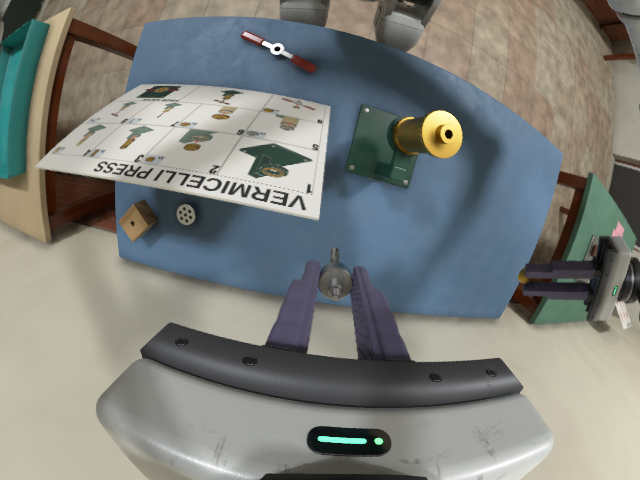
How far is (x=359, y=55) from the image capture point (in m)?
0.379

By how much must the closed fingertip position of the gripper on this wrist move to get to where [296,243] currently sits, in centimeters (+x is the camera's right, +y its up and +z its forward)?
(-6.3, 2.4, 31.0)

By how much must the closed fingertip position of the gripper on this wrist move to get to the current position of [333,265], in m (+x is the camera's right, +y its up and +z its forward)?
(-0.002, 0.011, -0.012)

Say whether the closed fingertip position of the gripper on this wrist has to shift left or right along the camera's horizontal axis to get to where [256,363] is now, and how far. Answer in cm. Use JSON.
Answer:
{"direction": "left", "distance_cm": 3.2}

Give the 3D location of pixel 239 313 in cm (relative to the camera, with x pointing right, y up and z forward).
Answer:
(-17.1, -15.6, 48.4)

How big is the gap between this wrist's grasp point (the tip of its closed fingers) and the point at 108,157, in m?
0.299

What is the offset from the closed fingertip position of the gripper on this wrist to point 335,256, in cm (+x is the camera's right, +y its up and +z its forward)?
(0.3, 1.4, 4.3)

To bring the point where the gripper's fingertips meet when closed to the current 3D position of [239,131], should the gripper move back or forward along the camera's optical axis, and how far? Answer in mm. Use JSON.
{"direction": "forward", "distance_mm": 81}

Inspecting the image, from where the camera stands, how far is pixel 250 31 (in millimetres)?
346

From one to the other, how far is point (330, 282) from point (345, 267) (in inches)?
0.75

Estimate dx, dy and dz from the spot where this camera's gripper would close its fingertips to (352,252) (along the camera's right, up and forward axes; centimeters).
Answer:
(5.8, 0.4, 32.5)

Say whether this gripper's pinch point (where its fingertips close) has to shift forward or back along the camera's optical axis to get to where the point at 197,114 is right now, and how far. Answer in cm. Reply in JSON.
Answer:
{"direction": "forward", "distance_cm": 9.2}

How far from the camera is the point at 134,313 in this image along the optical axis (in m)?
0.375

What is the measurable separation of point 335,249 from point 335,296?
4.39 inches

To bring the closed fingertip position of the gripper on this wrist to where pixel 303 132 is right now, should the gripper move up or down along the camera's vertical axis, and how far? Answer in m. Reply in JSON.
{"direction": "up", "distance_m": 0.181}

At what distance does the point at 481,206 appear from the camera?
508 millimetres

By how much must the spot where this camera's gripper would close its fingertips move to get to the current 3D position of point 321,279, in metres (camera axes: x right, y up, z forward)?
(-0.012, 0.000, -0.015)

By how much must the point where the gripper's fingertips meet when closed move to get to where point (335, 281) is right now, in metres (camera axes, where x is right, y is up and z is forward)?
(-0.002, 0.000, -0.023)

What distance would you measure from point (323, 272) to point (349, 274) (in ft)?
0.067

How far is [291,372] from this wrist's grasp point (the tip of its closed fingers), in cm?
14.4
